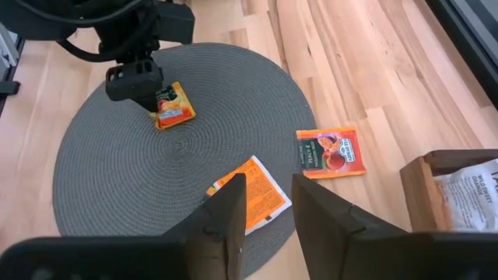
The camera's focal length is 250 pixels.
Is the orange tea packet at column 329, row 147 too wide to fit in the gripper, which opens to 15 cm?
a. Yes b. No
b
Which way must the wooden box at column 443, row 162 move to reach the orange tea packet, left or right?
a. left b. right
a
